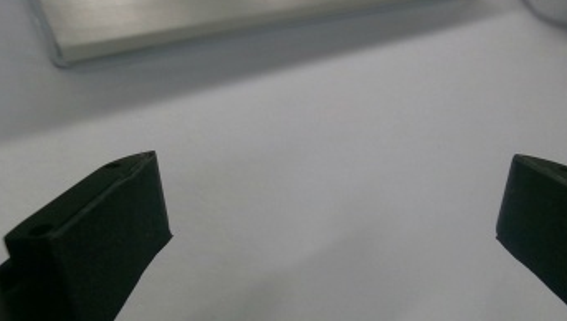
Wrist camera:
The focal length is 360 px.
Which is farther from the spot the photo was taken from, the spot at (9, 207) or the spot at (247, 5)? the spot at (247, 5)
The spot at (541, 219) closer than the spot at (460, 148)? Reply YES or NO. YES
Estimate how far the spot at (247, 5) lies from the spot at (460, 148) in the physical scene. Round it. 17 cm
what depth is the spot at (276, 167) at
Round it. 19 cm
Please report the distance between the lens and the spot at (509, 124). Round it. 24 cm
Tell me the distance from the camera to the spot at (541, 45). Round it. 33 cm
